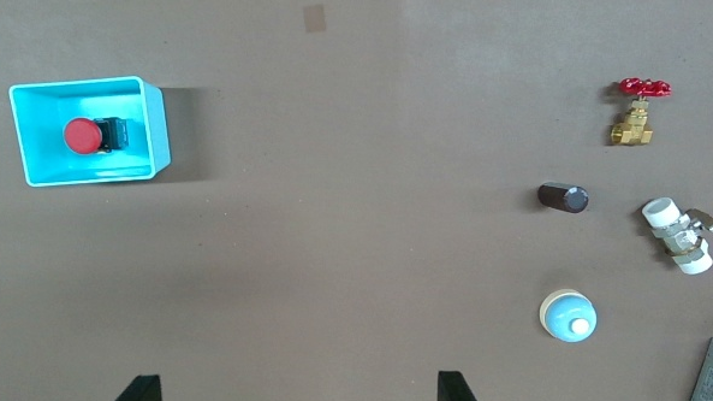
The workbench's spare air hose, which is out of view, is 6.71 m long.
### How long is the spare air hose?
6.71 m

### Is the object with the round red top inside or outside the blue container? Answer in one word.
Inside

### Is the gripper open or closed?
The gripper is open.

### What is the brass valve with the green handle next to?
The brass valve's handle is red, not green.

### How far must I push the gripper forward so the fingertips line up with the light-blue bin at pixel column 154, row 130?
36.0cm

### Which way to the light-blue bin at pixel column 154, row 130 from the tool tip, left or right?
left

